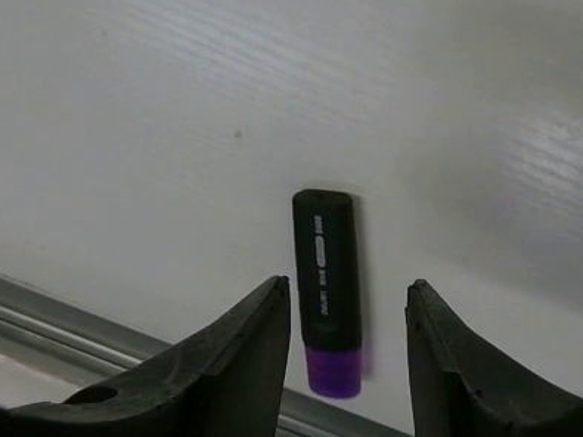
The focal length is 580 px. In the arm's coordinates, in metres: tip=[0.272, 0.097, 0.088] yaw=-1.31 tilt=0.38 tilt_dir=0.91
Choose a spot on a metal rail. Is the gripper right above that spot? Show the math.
Metal rail: pixel (18, 310)
Going straight down, the gripper lands at: (402, 160)
Error right in the image ≈ -0.216 m
Error up in the image ≈ -0.122 m
Image right, in the arm's axes = (cos(yaw), sin(yaw)) = (cos(-1.31), sin(-1.31)) = (0.258, -0.966)
Image up, in the arm's axes = (-sin(yaw), cos(yaw)) = (0.966, 0.258)
Move = error right × image right + error up × image up = -0.216 × (0.258, -0.966) + (-0.122) × (0.966, 0.258) = (-0.174, 0.177) m
New position = tip + move = (0.272, 0.097) + (-0.174, 0.177) = (0.098, 0.274) m
Distance to move = √((-0.174)² + 0.177²) = 0.248 m
Lined up (within 0.02 m)? 0.248 ≥ 0.02, so no
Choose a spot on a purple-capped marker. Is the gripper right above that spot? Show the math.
Purple-capped marker: pixel (323, 250)
Going straight down, the gripper lands at: (402, 160)
Error right in the image ≈ -0.028 m
Error up in the image ≈ -0.037 m
Image right, in the arm's axes = (cos(yaw), sin(yaw)) = (cos(-1.31), sin(-1.31)) = (0.258, -0.966)
Image up, in the arm's axes = (-sin(yaw), cos(yaw)) = (0.966, 0.258)
Move = error right × image right + error up × image up = -0.028 × (0.258, -0.966) + (-0.037) × (0.966, 0.258) = (-0.043, 0.018) m
New position = tip + move = (0.272, 0.097) + (-0.043, 0.018) = (0.229, 0.115) m
Distance to move = √((-0.043)² + 0.018²) = 0.047 m
Lined up (within 0.02 m)? 0.047 ≥ 0.02, so no
